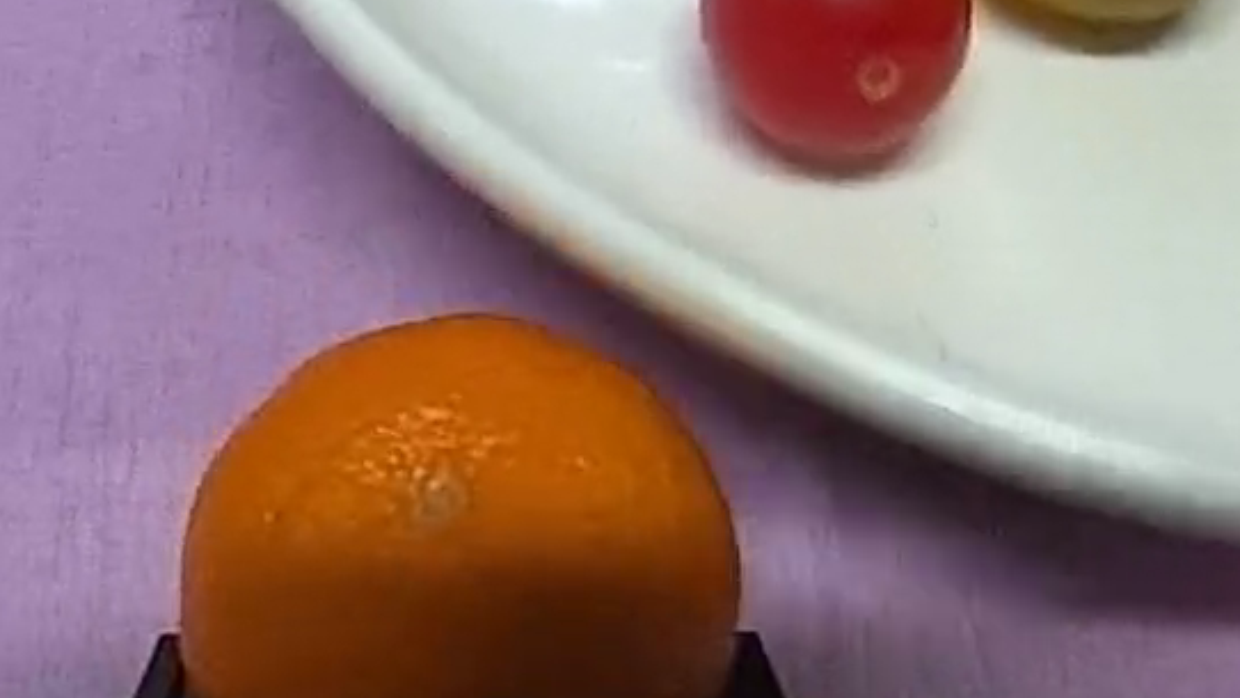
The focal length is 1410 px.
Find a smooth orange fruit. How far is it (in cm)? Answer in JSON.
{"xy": [467, 554], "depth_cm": 9.8}
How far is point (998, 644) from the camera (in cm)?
12.6
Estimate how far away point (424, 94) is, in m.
0.118
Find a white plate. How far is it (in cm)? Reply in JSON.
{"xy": [1140, 284], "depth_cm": 14.3}
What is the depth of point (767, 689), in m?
0.110
